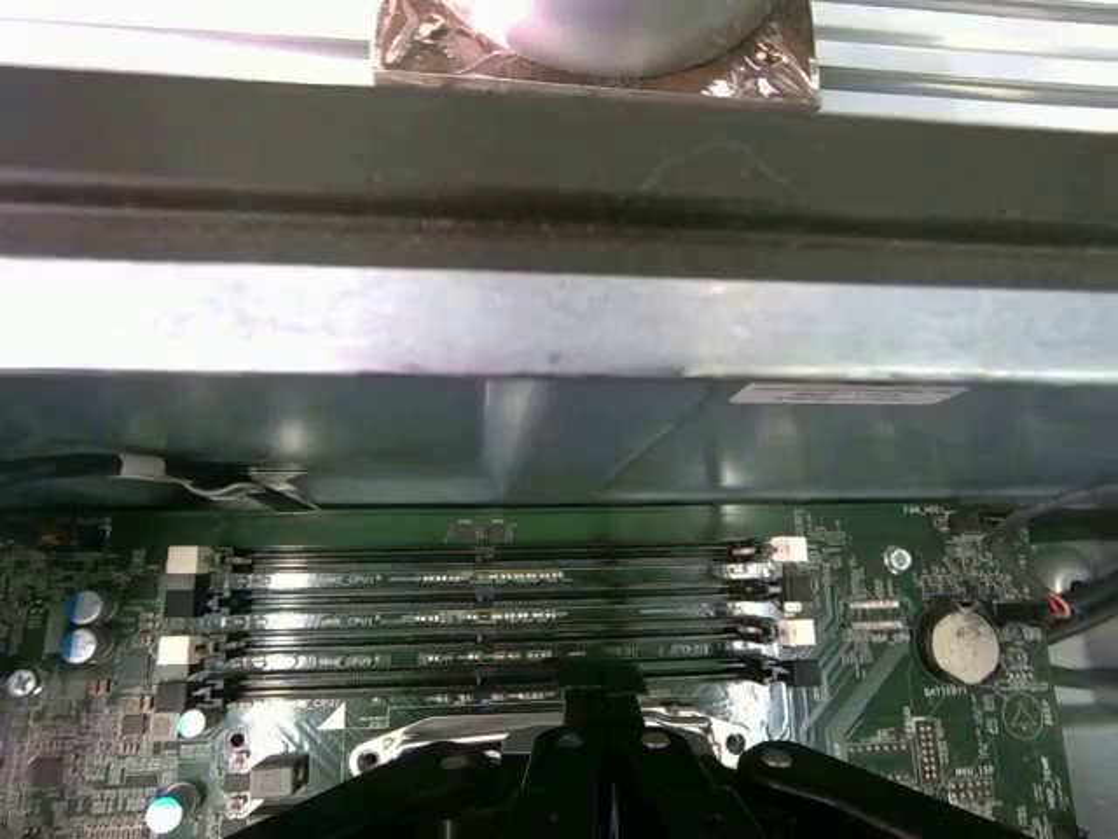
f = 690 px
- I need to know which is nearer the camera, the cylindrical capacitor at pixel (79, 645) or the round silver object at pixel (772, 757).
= round silver object
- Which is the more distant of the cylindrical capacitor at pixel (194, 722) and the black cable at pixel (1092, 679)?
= black cable
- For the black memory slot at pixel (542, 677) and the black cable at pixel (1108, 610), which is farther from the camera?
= black cable
